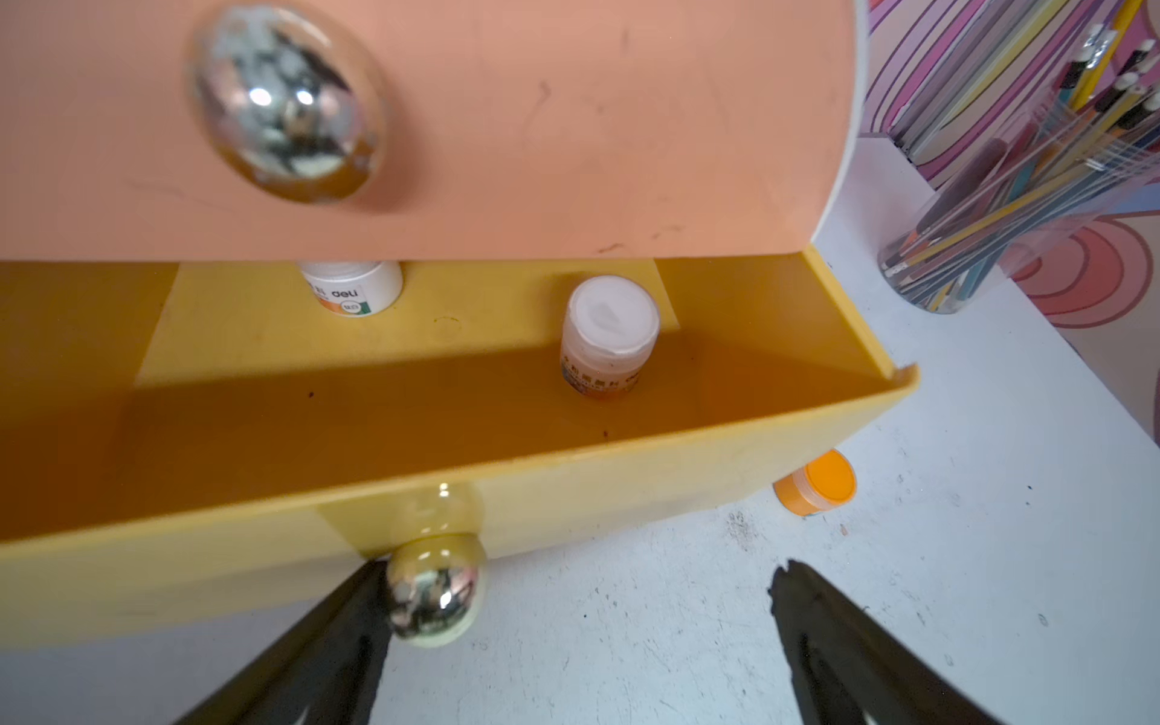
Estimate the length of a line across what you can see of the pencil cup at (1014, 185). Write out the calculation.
Physical size ≈ 8.4 cm
Endpoints: (986, 143), (1054, 243)
Size in pixels = √((1054 - 986)² + (243 - 143)²) = 121 px
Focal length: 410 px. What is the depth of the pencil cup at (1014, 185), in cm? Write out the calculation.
Depth = focal length · physical size / size in pixels = 410 · 8.4 / 121 = 28.5 cm
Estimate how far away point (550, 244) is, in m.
0.084
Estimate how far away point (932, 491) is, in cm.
28.0
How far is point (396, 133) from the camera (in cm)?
6.3
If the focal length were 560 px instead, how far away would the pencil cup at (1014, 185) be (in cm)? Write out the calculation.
Depth = focal length · physical size / size in pixels = 560 · 8.4 / 121 = 38.9 cm
